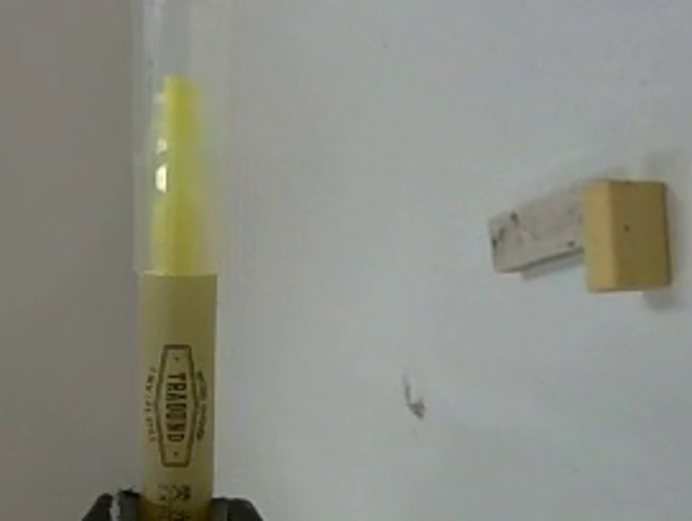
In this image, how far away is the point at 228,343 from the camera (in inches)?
25.05

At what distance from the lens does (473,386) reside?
0.407m

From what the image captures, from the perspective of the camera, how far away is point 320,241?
1.718 ft

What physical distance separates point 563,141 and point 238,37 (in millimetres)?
299

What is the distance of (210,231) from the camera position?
0.142m

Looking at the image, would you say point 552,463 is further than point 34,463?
No

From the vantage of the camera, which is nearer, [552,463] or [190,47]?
[190,47]

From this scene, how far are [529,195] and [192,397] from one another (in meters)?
0.258

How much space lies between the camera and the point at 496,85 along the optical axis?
1.305ft

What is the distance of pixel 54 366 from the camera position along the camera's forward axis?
25.91 inches

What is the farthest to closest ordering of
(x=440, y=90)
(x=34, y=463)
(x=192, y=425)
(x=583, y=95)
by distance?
1. (x=34, y=463)
2. (x=440, y=90)
3. (x=583, y=95)
4. (x=192, y=425)

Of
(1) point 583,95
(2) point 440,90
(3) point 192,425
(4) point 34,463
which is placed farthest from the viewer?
(4) point 34,463

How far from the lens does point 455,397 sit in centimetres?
41.8

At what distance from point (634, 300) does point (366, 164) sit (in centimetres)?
17.7

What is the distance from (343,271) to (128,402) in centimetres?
25.6

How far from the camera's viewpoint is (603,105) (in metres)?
0.349

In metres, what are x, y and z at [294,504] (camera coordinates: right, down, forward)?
(-0.028, 0.134, 0.549)

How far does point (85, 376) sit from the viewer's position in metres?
0.671

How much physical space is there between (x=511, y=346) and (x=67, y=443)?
38.8cm

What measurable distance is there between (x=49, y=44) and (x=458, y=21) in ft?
1.058

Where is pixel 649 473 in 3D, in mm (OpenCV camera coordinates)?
(93, 67, 326)

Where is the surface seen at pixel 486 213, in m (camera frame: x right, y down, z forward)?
(0.052, -0.017, 0.402)
